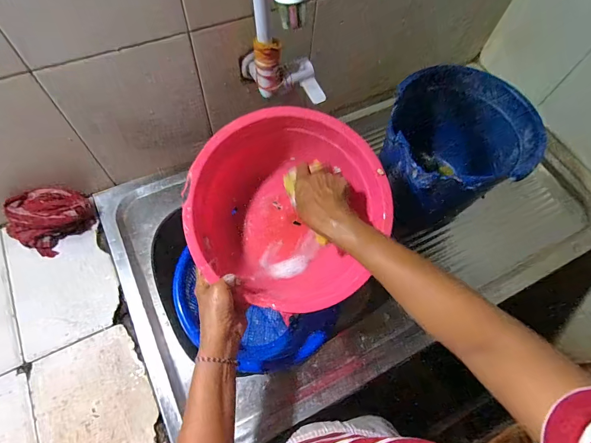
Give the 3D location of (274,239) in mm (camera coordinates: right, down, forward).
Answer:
(-36, 31, 524)

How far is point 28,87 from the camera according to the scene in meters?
0.42

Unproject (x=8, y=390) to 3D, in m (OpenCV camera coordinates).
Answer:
(-0.412, 0.243, 0.434)

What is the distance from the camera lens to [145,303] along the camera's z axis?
0.52 metres

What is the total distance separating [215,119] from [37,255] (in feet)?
1.28

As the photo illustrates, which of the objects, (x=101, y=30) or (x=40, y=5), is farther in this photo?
(x=101, y=30)

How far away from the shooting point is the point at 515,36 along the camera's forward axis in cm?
81.2

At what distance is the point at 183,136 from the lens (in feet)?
1.93

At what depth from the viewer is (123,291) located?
1.707 feet

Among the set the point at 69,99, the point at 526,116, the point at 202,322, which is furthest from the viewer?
the point at 526,116

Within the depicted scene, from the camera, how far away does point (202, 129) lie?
60.1 cm

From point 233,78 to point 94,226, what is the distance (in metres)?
0.36

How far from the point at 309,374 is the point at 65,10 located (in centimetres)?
57.7

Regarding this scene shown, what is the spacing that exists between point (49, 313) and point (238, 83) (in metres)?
0.49

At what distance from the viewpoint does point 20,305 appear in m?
0.50

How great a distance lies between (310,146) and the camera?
55.0 cm

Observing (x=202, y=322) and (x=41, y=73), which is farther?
(x=41, y=73)

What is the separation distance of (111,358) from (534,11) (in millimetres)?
1090

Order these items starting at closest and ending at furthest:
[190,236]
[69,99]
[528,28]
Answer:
[190,236] < [69,99] < [528,28]

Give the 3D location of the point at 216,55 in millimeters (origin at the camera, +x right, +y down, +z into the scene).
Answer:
(-125, -257, 515)

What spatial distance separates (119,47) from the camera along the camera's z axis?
0.44m

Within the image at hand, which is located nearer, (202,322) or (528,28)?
(202,322)

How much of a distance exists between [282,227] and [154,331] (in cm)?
26.2
